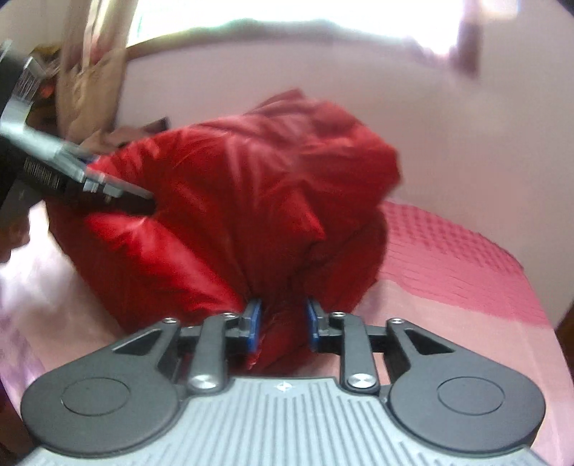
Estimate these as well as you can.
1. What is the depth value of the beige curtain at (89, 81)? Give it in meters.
0.765
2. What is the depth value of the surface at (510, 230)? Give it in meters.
0.456
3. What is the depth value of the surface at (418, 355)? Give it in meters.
0.066
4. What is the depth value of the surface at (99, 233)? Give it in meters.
0.145
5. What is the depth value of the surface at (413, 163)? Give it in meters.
0.513
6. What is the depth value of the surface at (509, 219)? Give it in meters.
0.450
